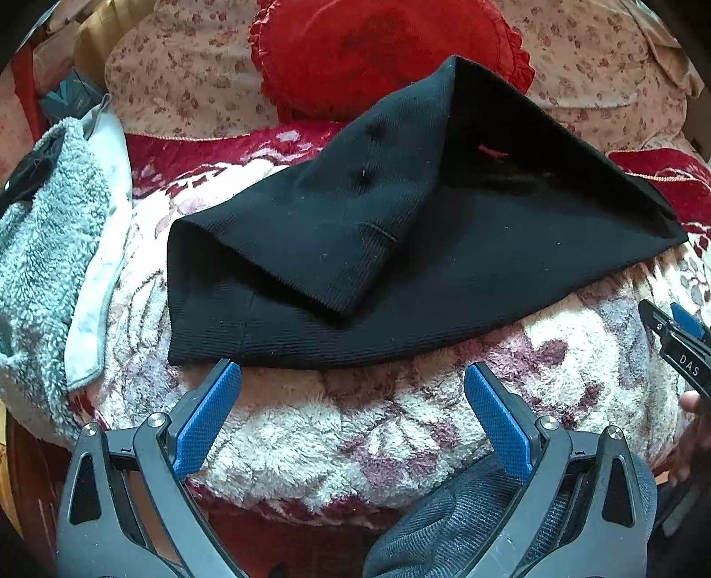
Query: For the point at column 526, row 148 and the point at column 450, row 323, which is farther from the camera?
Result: The point at column 526, row 148.
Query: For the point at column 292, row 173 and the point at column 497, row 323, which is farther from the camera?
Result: The point at column 292, row 173.
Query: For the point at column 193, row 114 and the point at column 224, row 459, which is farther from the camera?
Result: The point at column 193, row 114.
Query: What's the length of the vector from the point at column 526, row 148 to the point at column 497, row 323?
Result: 19.8 cm.
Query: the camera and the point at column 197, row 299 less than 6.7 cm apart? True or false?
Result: False.
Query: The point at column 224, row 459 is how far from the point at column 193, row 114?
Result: 58.9 cm.
